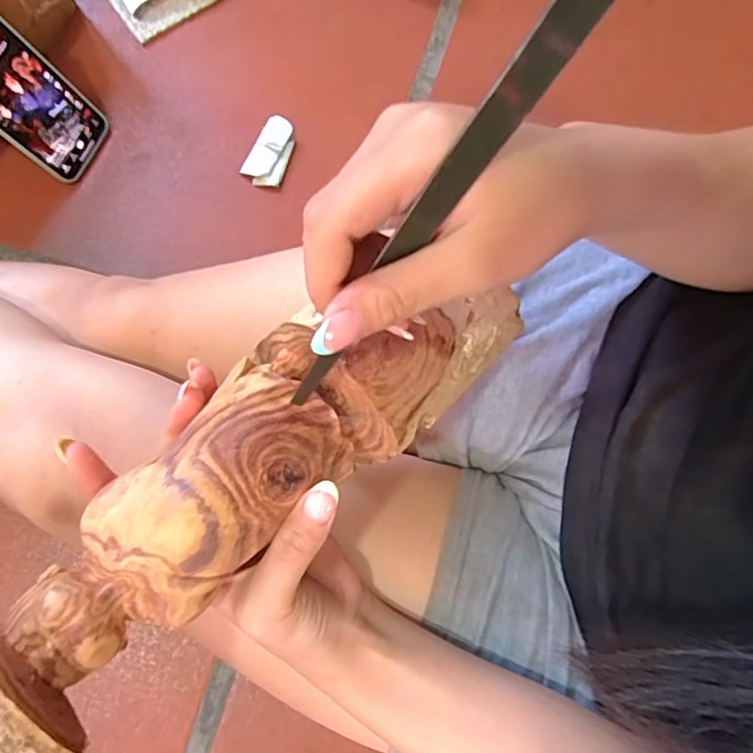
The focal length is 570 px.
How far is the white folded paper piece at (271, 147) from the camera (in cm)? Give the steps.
Endpoints: (288, 119), (254, 186)
Physical span ≈ 7.2 cm
Span in the image = sqrt((288 - 254)^2 + (186 - 119)^2) = 75 px
Depth = focal length * physical span / span in the image = 570 * 7.2 / 75 = 54.7 cm
